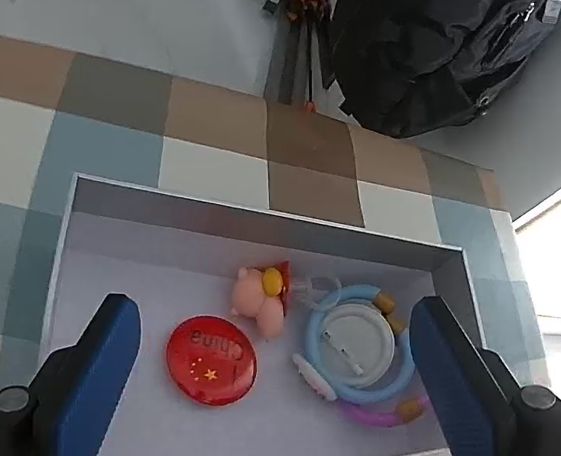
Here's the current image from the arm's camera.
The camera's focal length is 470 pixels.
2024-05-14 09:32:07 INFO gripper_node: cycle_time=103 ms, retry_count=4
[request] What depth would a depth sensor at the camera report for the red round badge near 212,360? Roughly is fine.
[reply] 20cm
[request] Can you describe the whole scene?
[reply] A shallow pale box sits on a cloth-like surface with brown, blue and white checks, holding a red round badge, a small pink figure and some blue and purple rings around a white disc. Two dark gripper fingers with blue sides reach in from the lower corners. Behind the surface are a black bag-like item and a plain grey area.
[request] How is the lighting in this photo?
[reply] The lighting is fairly dim and soft, with a bright patch at the right edge.
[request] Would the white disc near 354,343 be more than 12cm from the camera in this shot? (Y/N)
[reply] Y
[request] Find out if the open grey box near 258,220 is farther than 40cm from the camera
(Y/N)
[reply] N
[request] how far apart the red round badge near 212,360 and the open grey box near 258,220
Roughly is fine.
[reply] 7cm
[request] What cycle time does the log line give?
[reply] The cycle time is 103 ms.
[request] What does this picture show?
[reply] It shows an open box holding a few small trinkets on a checked surface, with gripper fingers at the lower left and right.
